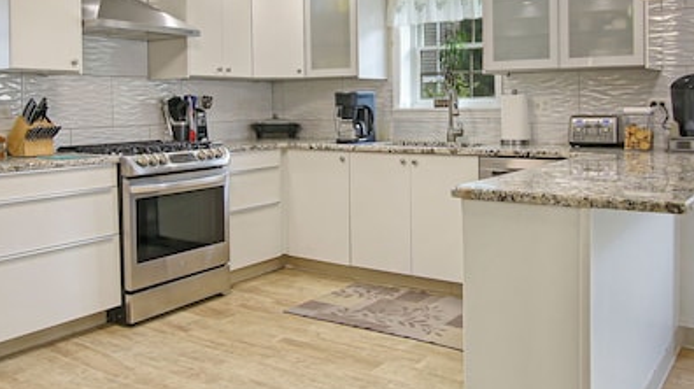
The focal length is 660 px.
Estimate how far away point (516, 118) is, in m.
4.078
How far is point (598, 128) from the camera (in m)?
3.693
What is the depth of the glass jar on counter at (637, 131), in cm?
356.5
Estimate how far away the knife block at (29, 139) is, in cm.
347.7
